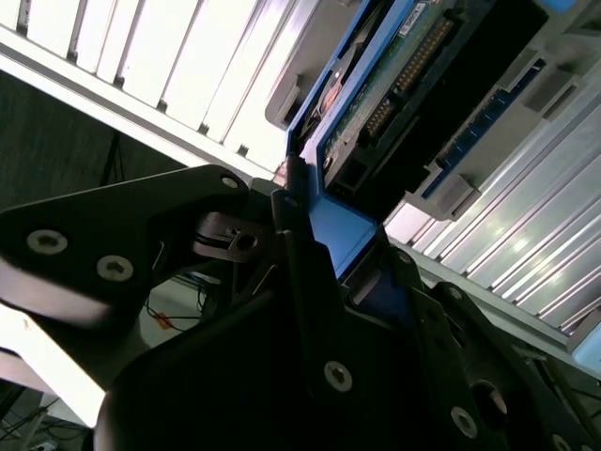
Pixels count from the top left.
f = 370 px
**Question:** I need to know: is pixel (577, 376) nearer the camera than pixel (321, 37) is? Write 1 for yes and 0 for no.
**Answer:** 0

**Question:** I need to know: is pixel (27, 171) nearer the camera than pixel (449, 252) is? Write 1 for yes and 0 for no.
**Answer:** 0

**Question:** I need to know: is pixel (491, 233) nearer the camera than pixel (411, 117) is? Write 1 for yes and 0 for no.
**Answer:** 0

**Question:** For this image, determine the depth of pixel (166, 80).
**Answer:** 31.0 centimeters

